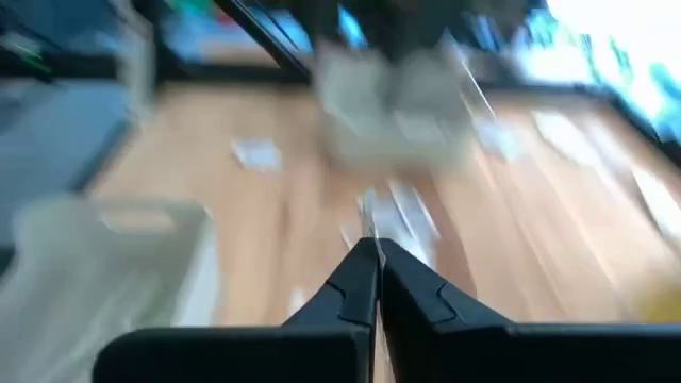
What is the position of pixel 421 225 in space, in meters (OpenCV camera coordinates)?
(0.080, 0.036, 0.369)

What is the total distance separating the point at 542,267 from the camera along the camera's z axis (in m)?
0.337

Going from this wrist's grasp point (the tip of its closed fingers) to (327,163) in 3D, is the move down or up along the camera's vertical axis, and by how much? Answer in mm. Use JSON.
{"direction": "up", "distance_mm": 54}

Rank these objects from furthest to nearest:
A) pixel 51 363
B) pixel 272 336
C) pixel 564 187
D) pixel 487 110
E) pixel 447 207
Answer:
pixel 487 110
pixel 564 187
pixel 447 207
pixel 51 363
pixel 272 336

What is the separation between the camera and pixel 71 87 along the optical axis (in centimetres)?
56.8

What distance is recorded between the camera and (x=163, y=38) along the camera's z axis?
49.9 cm

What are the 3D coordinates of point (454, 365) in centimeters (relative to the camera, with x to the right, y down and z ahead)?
(1.5, 2.4, 4.8)

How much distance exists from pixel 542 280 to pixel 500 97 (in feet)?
1.206

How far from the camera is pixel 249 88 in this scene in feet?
1.853

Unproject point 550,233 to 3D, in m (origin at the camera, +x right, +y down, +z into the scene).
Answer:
(0.220, 0.046, 0.370)

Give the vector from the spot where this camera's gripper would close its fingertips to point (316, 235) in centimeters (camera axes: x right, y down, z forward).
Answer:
(-4.1, 2.7, 24.3)

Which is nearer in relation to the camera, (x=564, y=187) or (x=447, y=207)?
(x=447, y=207)

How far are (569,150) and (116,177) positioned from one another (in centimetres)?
59.1

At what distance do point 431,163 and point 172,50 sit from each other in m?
0.421

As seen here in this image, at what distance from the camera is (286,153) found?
44.7 centimetres

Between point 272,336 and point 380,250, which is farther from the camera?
point 380,250

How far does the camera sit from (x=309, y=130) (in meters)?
0.488

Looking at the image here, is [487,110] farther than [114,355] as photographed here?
Yes

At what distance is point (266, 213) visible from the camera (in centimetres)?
37.2

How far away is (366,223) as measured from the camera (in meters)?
0.367

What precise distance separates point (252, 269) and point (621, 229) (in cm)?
39.8

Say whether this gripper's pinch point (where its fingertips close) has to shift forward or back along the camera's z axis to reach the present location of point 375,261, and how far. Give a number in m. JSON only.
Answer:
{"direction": "back", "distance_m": 0.022}

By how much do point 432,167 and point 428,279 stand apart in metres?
0.367

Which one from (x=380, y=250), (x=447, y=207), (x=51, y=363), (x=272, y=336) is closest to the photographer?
(x=272, y=336)

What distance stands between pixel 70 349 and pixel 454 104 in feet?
1.591

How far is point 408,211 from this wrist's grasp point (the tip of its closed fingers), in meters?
0.279

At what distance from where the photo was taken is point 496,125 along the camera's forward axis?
524 mm
